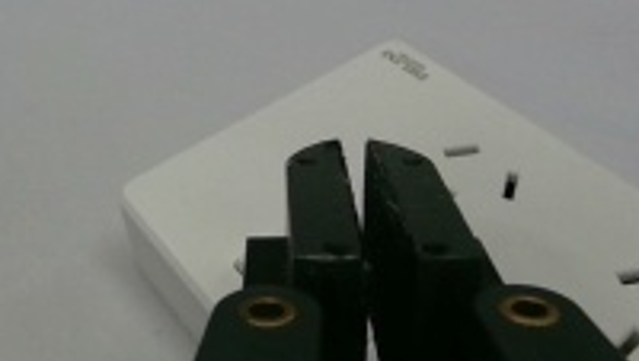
When you look at this picture and think about how far things are from the camera, which would you say is nearer, pixel (276, 209) or pixel (33, 91)?
Options: pixel (276, 209) | pixel (33, 91)
=> pixel (276, 209)
Find the depth of pixel (442, 308).
Options: 9.9 cm | 4.5 cm | 14.9 cm | 6.7 cm
=> 6.7 cm
Give me the range from the camera to pixel (477, 100).
Options: 16.6 cm | 30.8 cm
=> 16.6 cm
Estimate the camera's range to pixel (375, 27).
Options: 22.8 cm | 38.6 cm
=> 22.8 cm
Please report the distance between the lens and pixel (113, 161).
Options: 18.8 cm | 10.5 cm
=> 18.8 cm
